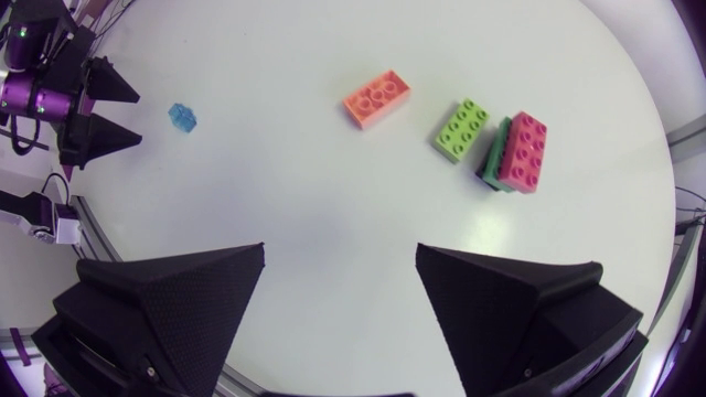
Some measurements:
Could you estimate how far the dark green brick located at x=494, y=165 is from the camera? Use a full sentence.
The distance between the camera and the dark green brick located at x=494, y=165 comes out to 19.0 cm.

How much further away from here is the orange brick located at x=378, y=97 than the red brick located at x=523, y=152? Use a full sentence.
The distance from the camera to the orange brick located at x=378, y=97 minus the distance to the red brick located at x=523, y=152 comes out to 7.8 cm.

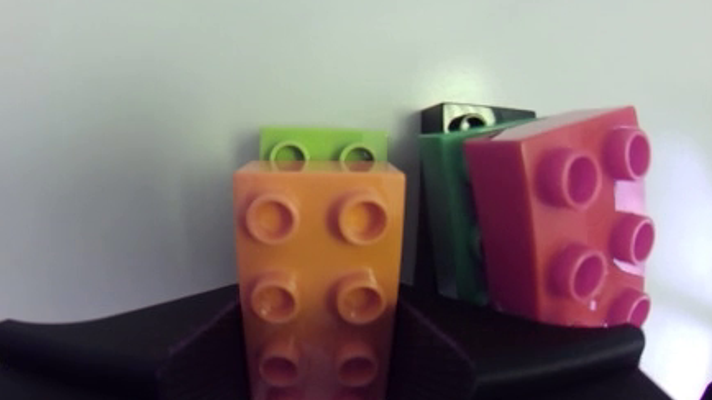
Could you estimate how far the lime green brick located at x=325, y=150 is from the camera? Use a full sentence.
The distance between the camera and the lime green brick located at x=325, y=150 comes out to 9.1 cm.

